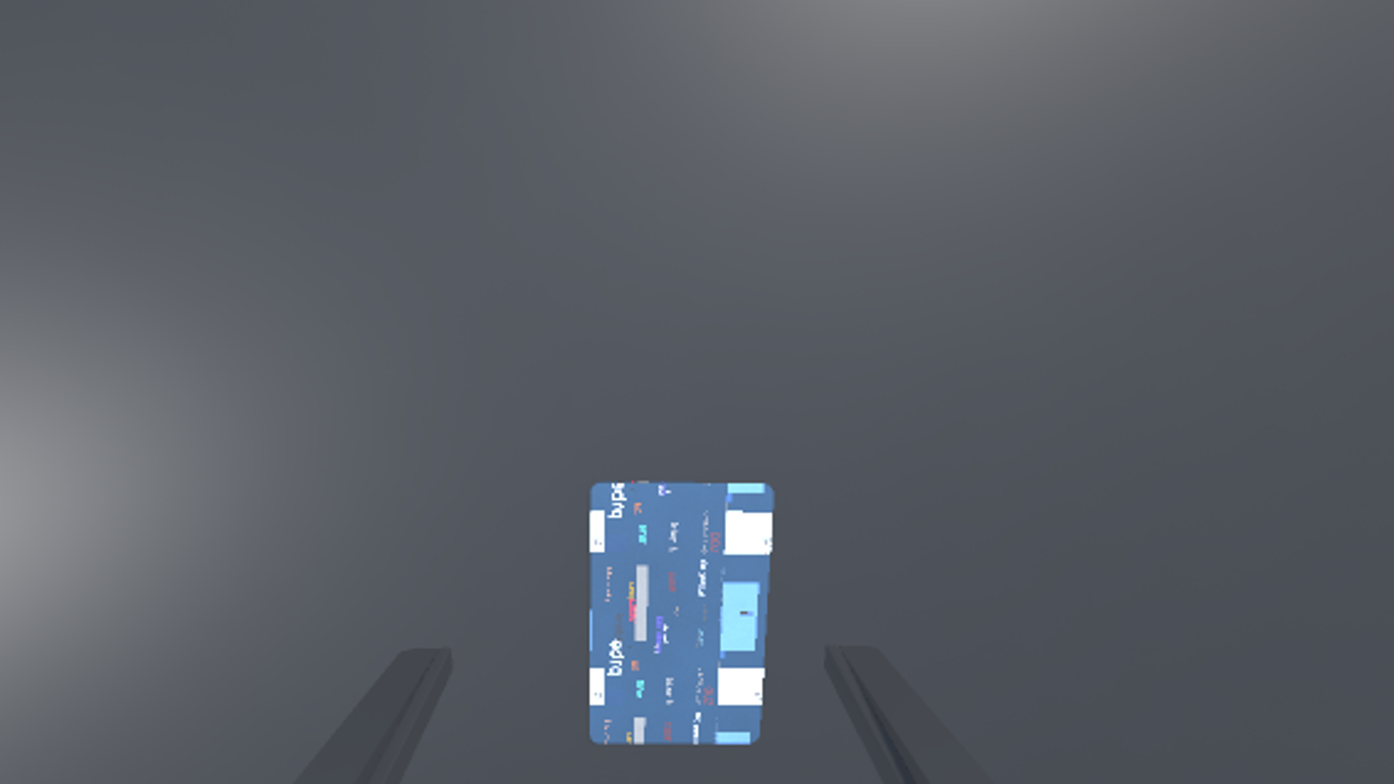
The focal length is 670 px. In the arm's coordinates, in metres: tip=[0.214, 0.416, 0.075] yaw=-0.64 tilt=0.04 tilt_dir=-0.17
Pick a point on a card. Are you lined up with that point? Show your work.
Card: pixel (677, 612)
Where the gripper would land: (625, 502)
Offset right in the image ~ 0.015 m
Offset up in the image ~ -0.035 m
Image right, in the arm's axes = (cos(yaw), sin(yaw)) = (cos(-0.64), sin(-0.64)) = (0.802, -0.597)
Image up, in the arm's axes = (-sin(yaw), cos(yaw)) = (0.597, 0.802)
Move = offset right * image right + offset up * image up = 0.015 * (0.802, -0.597) + (-0.035) * (0.597, 0.802) = (-0.009, -0.037) m
Target = tip + move = (0.214, 0.416) + (-0.009, -0.037) = (0.205, 0.379) m
Length of the move = sqrt((-0.009)**2 + (-0.037)**2) = 0.038 m
Lined up (within 0.02 m)? 0.038 >= 0.02, so no
